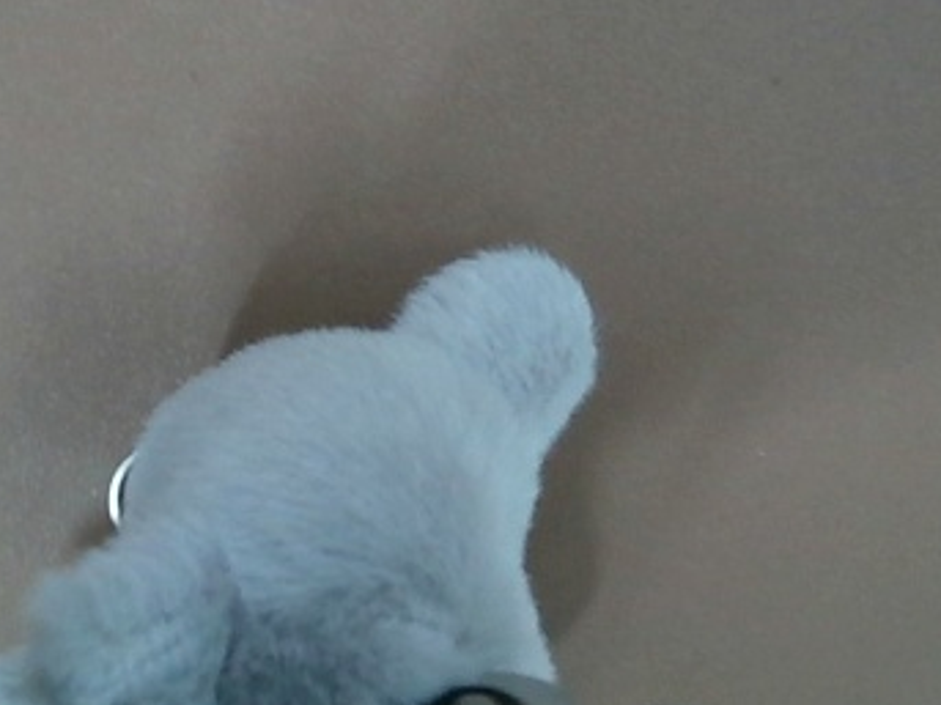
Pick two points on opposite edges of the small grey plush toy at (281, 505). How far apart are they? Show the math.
True size ≈ 5.6 cm
Edge pixels: (154, 414), (514, 673)
Size in the image = √((514 − 154)² + (673 − 414)²) = 443 px
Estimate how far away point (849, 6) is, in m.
0.166
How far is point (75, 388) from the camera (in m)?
0.183
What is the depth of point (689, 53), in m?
0.168
